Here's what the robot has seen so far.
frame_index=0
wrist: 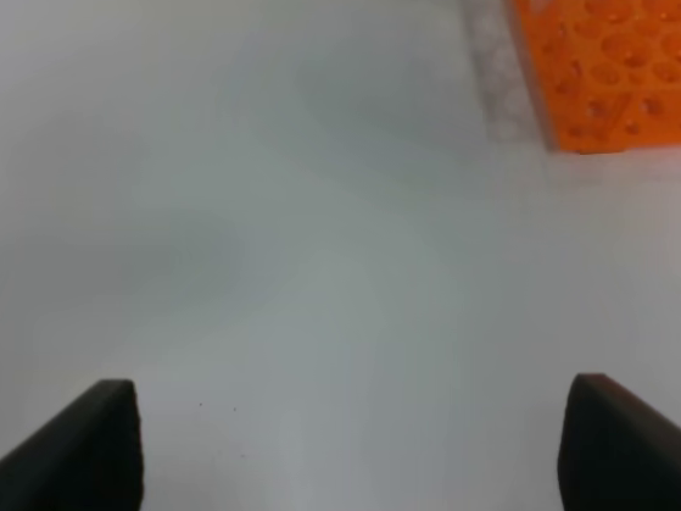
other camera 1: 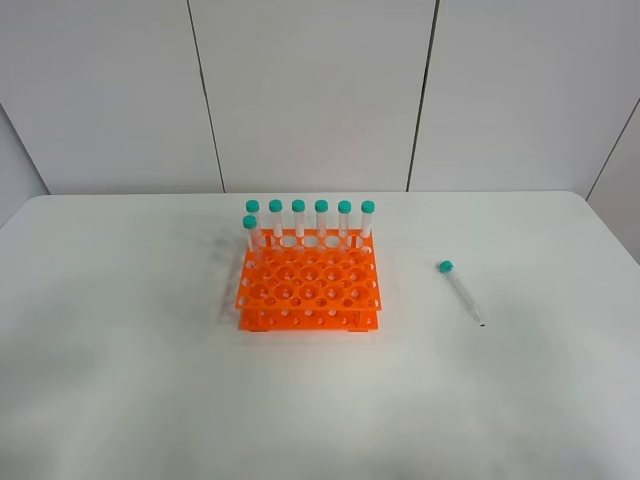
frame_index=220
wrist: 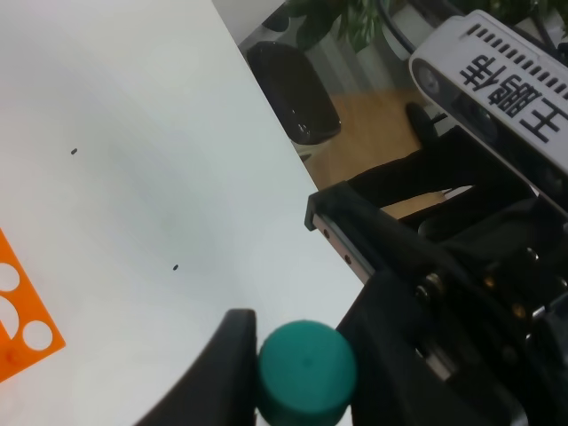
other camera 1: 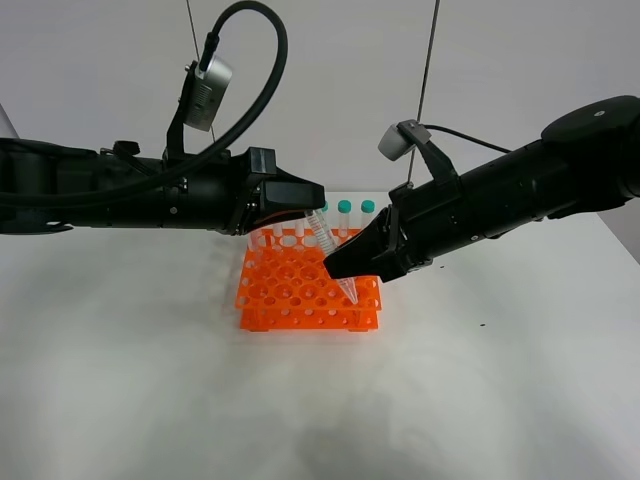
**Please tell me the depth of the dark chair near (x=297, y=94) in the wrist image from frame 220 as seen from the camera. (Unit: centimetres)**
~119.5 cm

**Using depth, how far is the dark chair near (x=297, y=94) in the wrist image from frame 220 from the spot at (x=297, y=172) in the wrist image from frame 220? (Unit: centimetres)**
~52.4 cm

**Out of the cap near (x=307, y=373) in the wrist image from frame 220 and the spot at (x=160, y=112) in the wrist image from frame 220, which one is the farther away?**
the spot at (x=160, y=112) in the wrist image from frame 220

